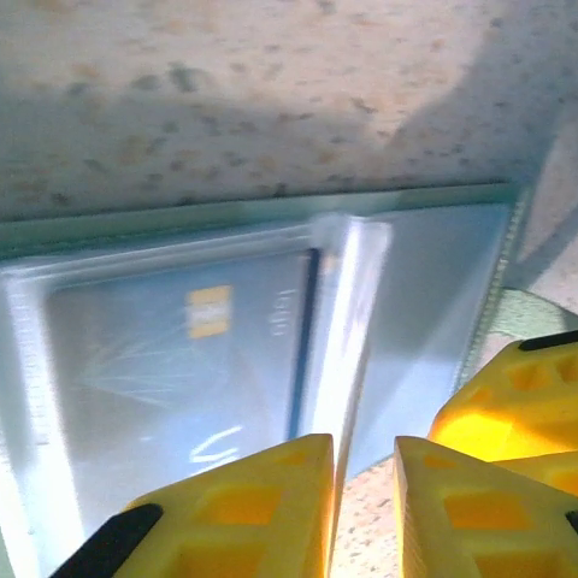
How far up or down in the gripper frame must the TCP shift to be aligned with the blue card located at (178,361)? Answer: 2 centimeters up
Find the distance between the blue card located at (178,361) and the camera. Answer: 9 centimeters
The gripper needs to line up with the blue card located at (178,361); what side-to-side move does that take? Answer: 4 centimeters to the left
